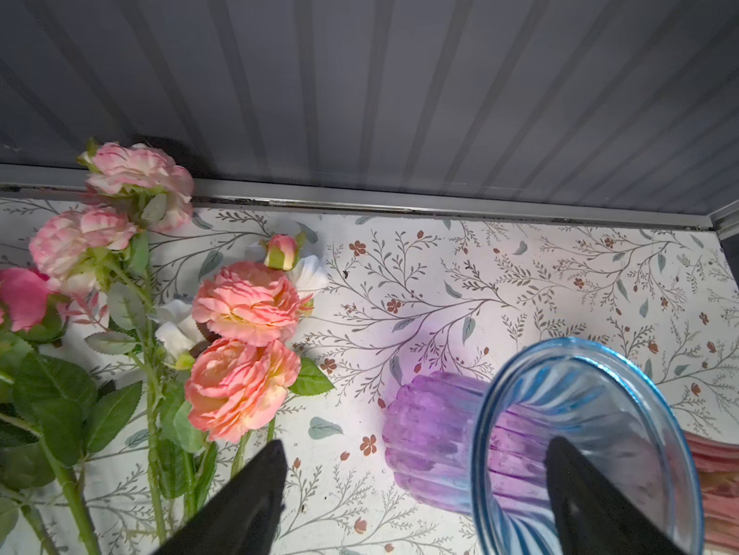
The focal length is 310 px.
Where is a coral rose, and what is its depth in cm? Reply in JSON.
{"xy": [241, 380], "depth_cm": 21.8}
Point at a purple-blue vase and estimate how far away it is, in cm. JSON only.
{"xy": [469, 480], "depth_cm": 11.0}
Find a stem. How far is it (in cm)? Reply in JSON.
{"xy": [63, 472], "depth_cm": 22.2}
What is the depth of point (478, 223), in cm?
41.5
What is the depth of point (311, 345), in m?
0.316
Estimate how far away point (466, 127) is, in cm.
33.3
